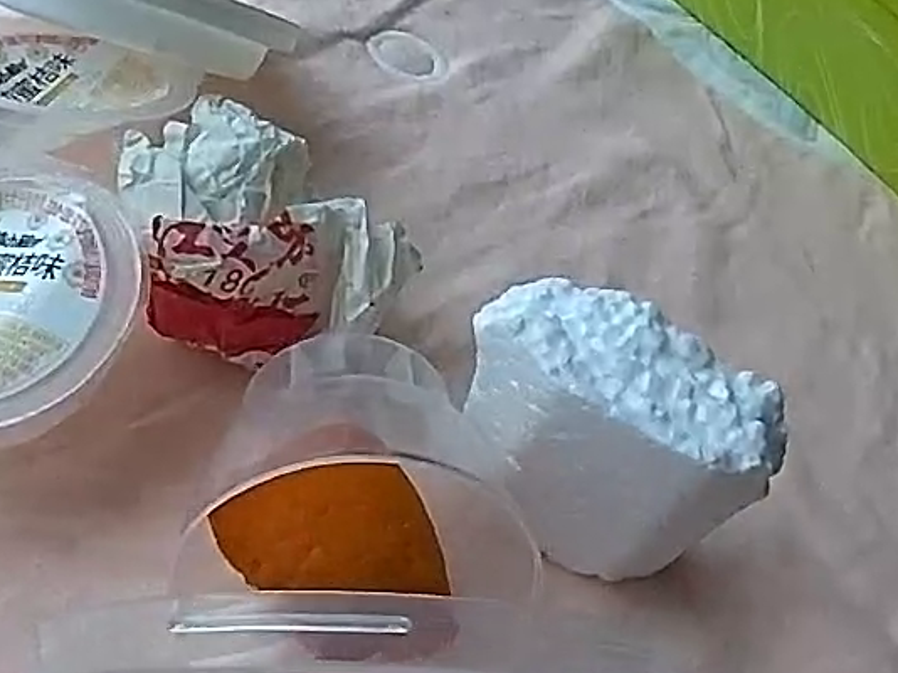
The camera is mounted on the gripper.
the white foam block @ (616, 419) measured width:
1.8 inches
